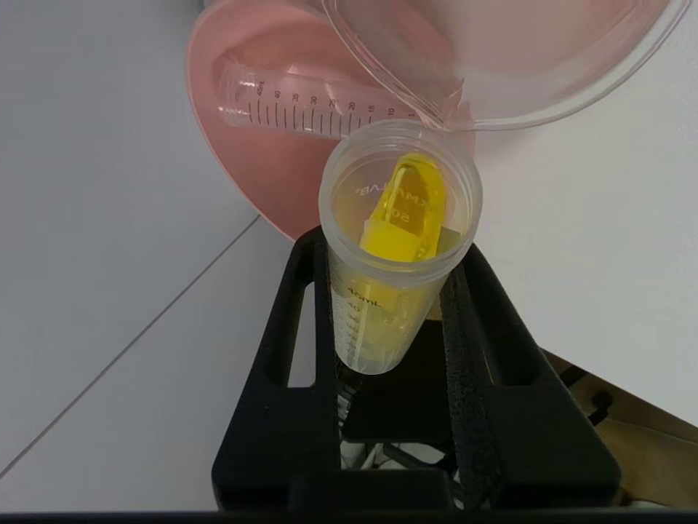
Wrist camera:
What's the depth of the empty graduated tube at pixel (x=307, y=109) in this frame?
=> It's 22.7cm away.
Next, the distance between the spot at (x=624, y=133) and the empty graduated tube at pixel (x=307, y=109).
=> approx 14.3cm
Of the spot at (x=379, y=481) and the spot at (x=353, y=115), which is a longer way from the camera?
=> The spot at (x=353, y=115) sits farther back.
